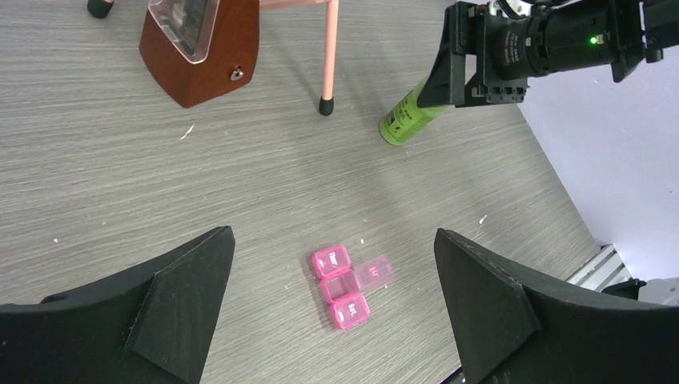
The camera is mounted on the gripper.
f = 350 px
**Question:** What's the lateral misalignment of the green bottle seen at [403, 122] relative to the jaws?
[1] right: 3.7 inches
[2] left: 3.7 inches
**Answer:** 1

**Question:** Operator check: the pink box seen at [350, 311] left or right of TCP?
[1] right
[2] left
**Answer:** 1

**Question:** The pink box seen at [350, 311]: how far in front of the fingers, along the direction the hand points?
[1] 2.3 inches
[2] 1.5 inches
**Answer:** 1

